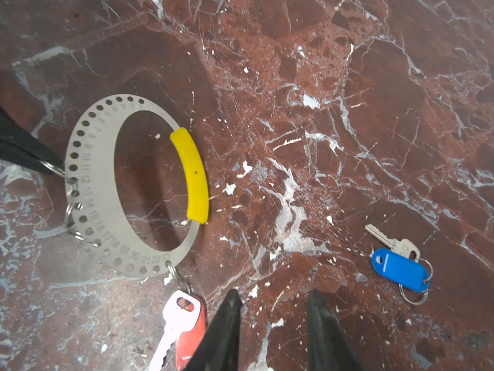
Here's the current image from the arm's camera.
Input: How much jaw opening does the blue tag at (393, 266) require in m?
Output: 0.022
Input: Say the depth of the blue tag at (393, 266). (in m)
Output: 0.201
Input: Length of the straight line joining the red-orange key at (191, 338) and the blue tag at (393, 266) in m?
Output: 0.170
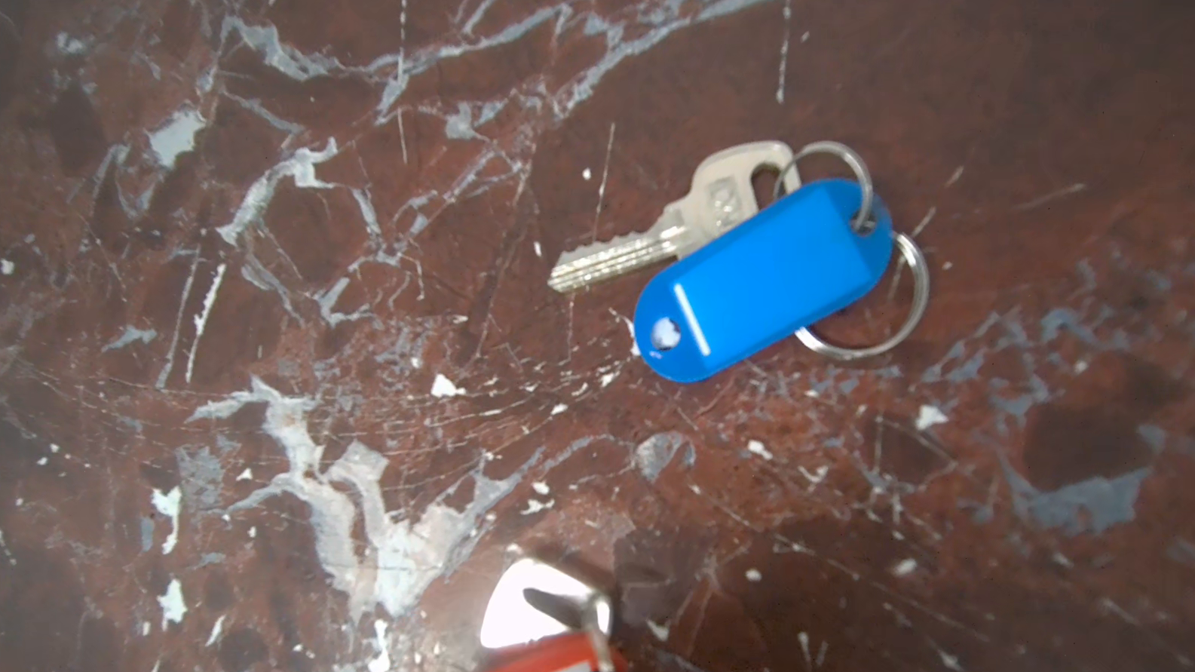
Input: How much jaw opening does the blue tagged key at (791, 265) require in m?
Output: 0.021
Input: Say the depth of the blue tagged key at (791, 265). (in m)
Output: 0.092
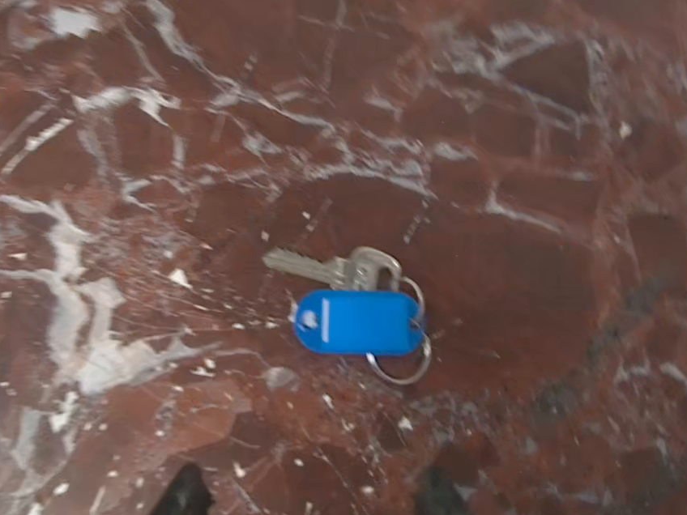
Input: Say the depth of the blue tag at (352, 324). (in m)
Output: 0.205
